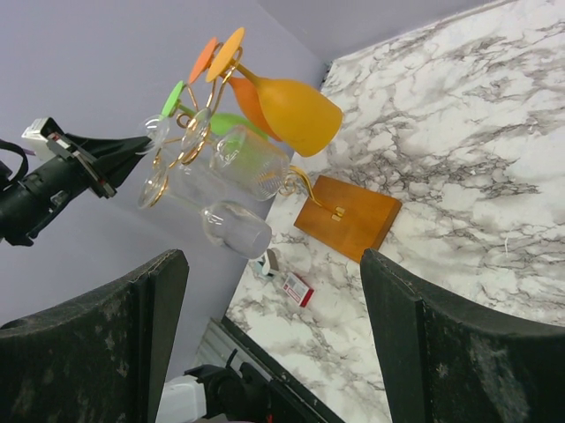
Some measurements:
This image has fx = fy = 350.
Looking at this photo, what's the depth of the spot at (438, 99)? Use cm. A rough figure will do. 59 cm
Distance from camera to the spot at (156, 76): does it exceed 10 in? yes
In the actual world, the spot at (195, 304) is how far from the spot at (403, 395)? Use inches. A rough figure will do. 31 in
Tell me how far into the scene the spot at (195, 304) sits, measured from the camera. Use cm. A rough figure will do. 83 cm
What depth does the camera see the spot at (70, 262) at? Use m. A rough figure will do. 0.67 m
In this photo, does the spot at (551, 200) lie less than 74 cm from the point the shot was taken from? yes
